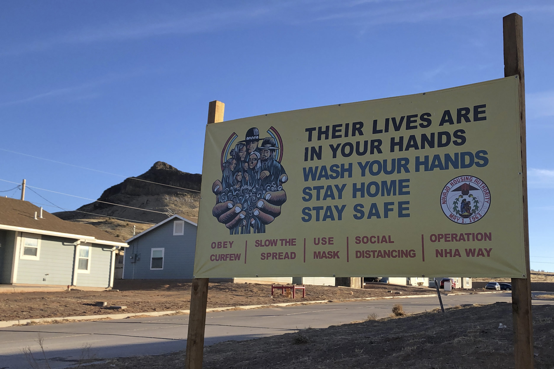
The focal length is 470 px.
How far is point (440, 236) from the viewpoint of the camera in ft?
16.7

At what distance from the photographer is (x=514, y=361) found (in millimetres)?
5020

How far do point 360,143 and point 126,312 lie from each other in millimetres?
15287

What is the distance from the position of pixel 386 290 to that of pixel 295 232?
38669mm

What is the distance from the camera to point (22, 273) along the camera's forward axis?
77.8 ft

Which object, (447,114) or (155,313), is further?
(155,313)

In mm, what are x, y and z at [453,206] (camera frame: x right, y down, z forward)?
(1904, 243, 5086)

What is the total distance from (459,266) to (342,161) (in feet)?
5.95

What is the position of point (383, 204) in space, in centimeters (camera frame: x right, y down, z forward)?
(123, 23, 545)

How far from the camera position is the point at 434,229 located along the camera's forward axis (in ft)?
16.8

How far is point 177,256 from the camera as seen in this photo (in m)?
36.0

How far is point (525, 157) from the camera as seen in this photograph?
16.0ft

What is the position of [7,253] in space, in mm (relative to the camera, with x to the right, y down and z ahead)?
(-13478, 3444, 23594)

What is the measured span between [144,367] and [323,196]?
13.2 feet

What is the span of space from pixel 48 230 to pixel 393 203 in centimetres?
2420

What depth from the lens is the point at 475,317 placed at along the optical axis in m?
10.4

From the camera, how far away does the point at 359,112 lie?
232 inches

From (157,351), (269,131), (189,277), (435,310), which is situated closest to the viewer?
(269,131)

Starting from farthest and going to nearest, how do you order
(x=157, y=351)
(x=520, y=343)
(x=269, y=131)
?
(x=157, y=351), (x=269, y=131), (x=520, y=343)

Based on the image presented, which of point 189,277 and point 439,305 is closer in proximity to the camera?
point 439,305

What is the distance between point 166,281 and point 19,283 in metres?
11.1

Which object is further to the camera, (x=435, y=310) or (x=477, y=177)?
(x=435, y=310)

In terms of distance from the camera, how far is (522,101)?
16.3 feet
